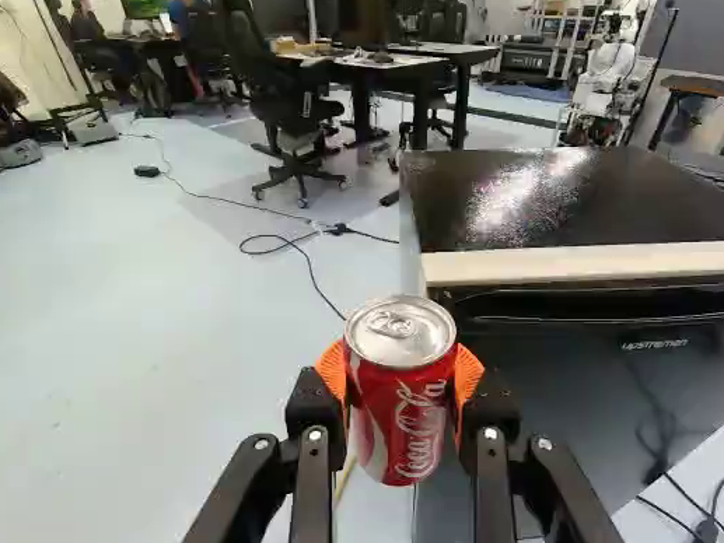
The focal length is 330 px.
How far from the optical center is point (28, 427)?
1100 mm

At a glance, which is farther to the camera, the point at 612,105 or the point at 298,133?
the point at 612,105

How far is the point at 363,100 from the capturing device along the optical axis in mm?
3329

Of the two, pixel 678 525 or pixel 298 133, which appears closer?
pixel 678 525

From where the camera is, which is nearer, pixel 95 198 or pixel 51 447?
pixel 51 447

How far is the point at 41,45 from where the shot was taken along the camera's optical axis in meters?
4.578

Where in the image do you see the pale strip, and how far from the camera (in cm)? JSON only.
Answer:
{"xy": [626, 261], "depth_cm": 31.7}

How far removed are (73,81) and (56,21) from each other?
0.817 metres

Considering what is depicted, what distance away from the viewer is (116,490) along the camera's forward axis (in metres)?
0.918

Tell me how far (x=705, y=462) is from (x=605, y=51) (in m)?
2.667

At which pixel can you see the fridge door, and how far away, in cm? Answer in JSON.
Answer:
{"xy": [570, 386], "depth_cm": 36.4}

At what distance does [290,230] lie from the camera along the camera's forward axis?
2059 mm

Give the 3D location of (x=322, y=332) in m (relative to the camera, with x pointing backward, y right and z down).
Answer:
(-1.350, -0.154, 0.246)

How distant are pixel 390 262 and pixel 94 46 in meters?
5.243

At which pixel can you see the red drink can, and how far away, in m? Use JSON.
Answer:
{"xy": [399, 428], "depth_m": 0.162}

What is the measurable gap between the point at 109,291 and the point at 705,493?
2.350 meters

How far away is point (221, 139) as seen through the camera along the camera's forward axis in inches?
143.70

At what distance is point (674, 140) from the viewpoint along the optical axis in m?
2.630

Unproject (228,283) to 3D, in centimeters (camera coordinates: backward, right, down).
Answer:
(-166.4, -62.1, 6.2)

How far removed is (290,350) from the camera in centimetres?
128.4
